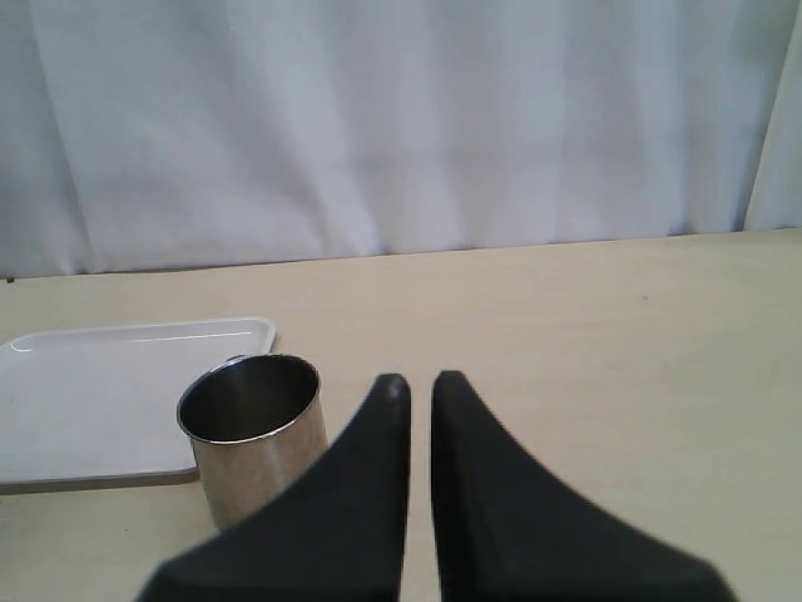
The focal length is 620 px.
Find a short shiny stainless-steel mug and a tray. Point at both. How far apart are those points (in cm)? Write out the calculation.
Short shiny stainless-steel mug: at (252, 414), depth ≈ 40.9 cm
Tray: at (88, 395), depth ≈ 51.7 cm
Offset across the image ≈ 16.1 cm
Depth offset = 51.7 − 40.9 = 10.8 cm
Total distance = √(offset across the image² + depth offset²) = √(16.1² + 10.8²) = 19.4 cm
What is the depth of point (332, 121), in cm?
65.4
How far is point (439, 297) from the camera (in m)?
0.618
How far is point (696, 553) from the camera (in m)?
0.331
